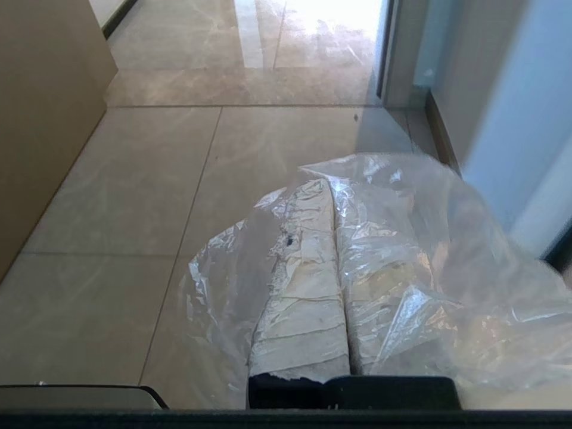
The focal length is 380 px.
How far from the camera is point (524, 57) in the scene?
2.245ft

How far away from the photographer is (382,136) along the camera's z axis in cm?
117.6

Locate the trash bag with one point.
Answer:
(451,267)

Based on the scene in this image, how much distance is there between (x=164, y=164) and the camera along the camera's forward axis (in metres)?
1.149

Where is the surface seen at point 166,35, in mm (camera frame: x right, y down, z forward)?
(-524, -782, 1692)

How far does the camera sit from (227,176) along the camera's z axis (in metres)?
1.099

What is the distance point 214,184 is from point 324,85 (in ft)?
1.918

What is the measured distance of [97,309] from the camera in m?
0.853

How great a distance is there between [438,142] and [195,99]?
821 mm

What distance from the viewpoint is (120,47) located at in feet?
5.405

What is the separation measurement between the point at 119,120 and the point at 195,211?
0.526m

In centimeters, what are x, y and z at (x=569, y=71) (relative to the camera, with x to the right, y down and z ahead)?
(42.5, -21.5, 56.2)

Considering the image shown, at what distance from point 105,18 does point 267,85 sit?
88.6 cm

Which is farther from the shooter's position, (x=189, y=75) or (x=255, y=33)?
(x=255, y=33)

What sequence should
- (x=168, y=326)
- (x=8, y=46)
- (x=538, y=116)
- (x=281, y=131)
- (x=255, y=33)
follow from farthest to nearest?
1. (x=255, y=33)
2. (x=281, y=131)
3. (x=8, y=46)
4. (x=168, y=326)
5. (x=538, y=116)

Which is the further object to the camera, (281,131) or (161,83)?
(161,83)

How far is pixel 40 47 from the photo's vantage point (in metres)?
1.034

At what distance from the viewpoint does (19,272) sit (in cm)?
93.0
